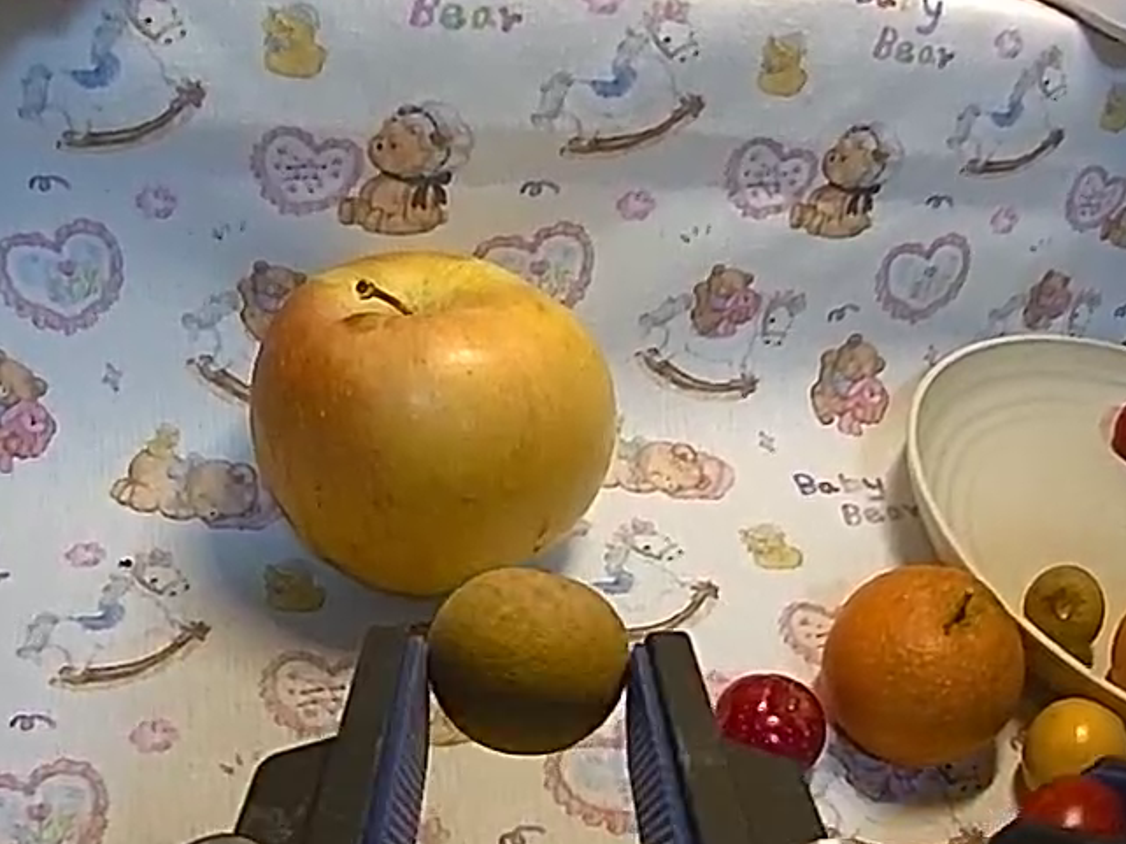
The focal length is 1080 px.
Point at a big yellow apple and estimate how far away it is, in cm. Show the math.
Position in the image: (427, 402)
Edges: (264, 479), (597, 347)
Apparent span = sqrt((597 - 264)^2 + (479 - 347)^2) = 358 px
Physical span ≈ 8.3 cm
Distance = focal length * physical span / apparent span = 1080 * 8.3 / 358 = 25.0 cm
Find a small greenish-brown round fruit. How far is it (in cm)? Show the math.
Position in the image: (523, 648)
Edges: (494, 748), (552, 574)
Apparent span = sqrt((552 - 494)^2 + (748 - 574)^2) = 183 px
Physical span ≈ 2.2 cm
Distance = focal length * physical span / apparent span = 1080 * 2.2 / 183 = 13.0 cm
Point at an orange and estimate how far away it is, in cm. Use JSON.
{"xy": [923, 655], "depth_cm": 22.0}
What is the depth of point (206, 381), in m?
0.297
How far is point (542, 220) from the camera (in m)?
0.299
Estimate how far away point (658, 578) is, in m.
0.284
